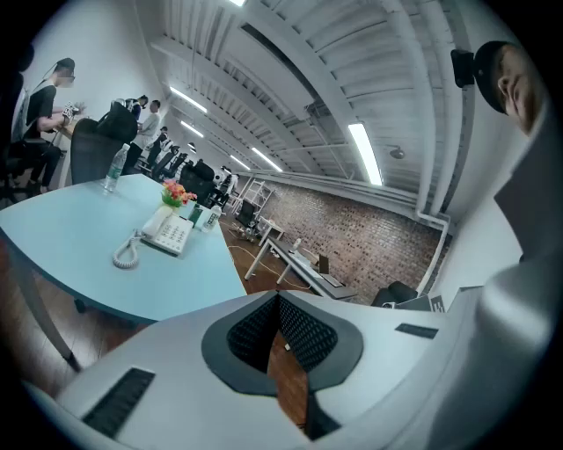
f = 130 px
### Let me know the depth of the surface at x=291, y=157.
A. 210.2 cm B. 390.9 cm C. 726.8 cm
B

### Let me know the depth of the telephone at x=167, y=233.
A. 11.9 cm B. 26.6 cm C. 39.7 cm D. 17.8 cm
C

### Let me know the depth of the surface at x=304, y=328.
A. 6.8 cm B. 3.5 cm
A

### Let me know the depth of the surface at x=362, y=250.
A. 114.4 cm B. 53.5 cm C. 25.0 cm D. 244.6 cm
D

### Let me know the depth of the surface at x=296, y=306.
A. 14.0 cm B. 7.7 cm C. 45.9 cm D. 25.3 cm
B

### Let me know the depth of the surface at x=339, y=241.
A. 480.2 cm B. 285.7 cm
B

